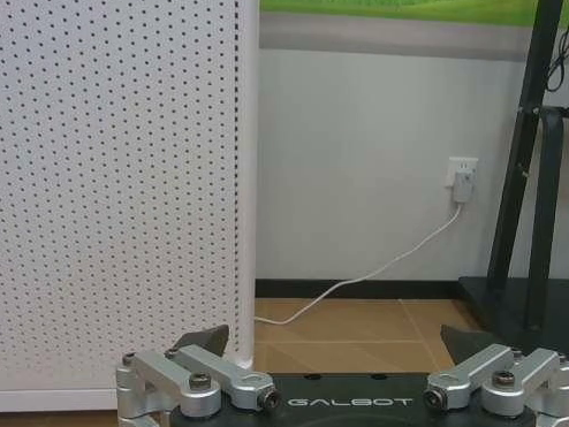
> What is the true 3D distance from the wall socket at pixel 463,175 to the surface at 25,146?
Around 101.9 cm
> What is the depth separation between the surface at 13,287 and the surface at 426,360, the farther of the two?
Around 31.9 cm
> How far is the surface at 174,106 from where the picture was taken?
Around 65.5 cm
